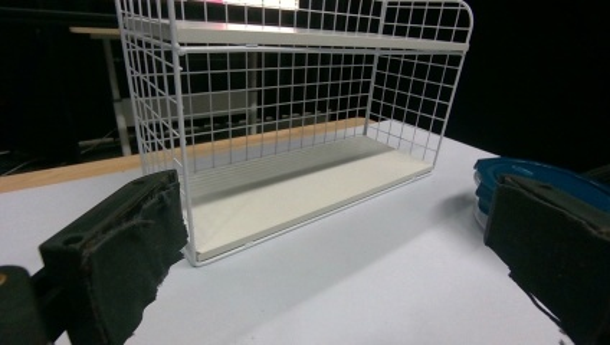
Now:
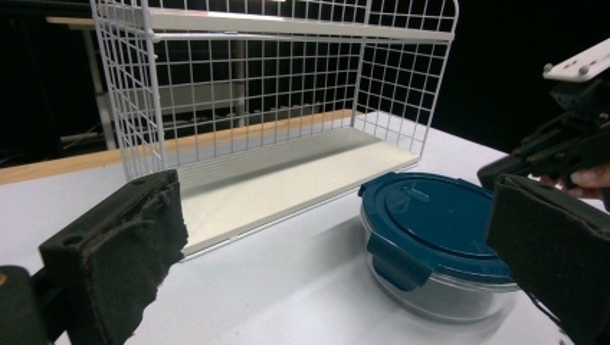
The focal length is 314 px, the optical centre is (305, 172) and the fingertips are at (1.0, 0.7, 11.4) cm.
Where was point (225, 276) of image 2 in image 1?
[239, 282]
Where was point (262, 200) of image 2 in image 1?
[276, 207]
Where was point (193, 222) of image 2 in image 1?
[209, 228]
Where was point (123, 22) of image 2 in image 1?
[149, 35]
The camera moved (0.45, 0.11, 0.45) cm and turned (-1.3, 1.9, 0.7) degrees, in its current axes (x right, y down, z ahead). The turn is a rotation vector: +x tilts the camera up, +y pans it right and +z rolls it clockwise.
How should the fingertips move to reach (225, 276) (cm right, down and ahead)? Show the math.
In image 1: (239, 282)
Lens distortion: small
With the camera's turn undone = (239, 282) rotated by (1.3, -1.9, -0.7) degrees = (230, 276)
Parallax in x = 230 − 225 = 5 px, too small to triangulate
Depth by eye ≈ 27.1 cm
Right of the camera = (x − centre x) × depth / focal length = (225 − 305) × 27.1 / 314 = -6.9 cm
Down from the camera = (y − centre y) × depth / focal length = (276 − 172) × 27.1 / 314 = 9.0 cm
Offset = (right, down, depth) − fingertips = (-6.9, 9.0, 27.1) − (1.0, 0.7, 11.4) = (-7.9, 8.3, 15.7) cm
Between the fingers? no
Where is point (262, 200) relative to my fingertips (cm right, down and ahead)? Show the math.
In image 1: (276, 207)
Lens distortion: small
With the camera's turn undone = (276, 207) rotated by (1.3, -1.9, -0.7) degrees = (266, 200)
Parallax in x = 266 − 262 = 4 px, too small to triangulate
Depth by eye ≈ 35.7 cm
Right of the camera = (x − centre x) × depth / focal length = (262 − 305) × 35.7 / 314 = -4.9 cm
Down from the camera = (y − centre y) × depth / focal length = (200 − 172) × 35.7 / 314 = 3.2 cm
Offset = (right, down, depth) − fingertips = (-4.9, 3.2, 35.7) − (1.0, 0.7, 11.4) = (-5.9, 2.5, 24.3) cm
Between the fingers? no
